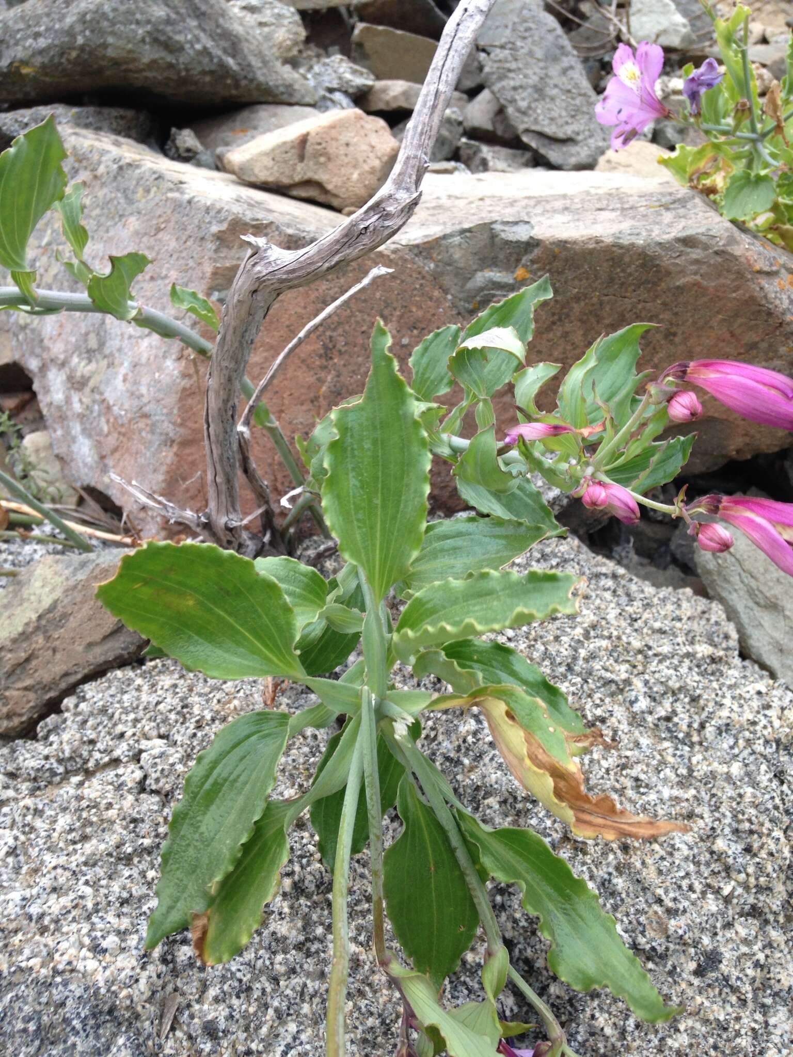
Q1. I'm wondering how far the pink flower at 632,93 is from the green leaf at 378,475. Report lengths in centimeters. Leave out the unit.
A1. 29.9

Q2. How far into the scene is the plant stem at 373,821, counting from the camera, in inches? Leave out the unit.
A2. 10.8

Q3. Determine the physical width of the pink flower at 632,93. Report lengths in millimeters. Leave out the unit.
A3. 30

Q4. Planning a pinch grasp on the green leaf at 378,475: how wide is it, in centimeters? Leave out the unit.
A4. 2.4

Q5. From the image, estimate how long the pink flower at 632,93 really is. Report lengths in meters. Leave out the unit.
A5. 0.049

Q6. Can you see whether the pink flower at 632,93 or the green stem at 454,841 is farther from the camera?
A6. pink flower

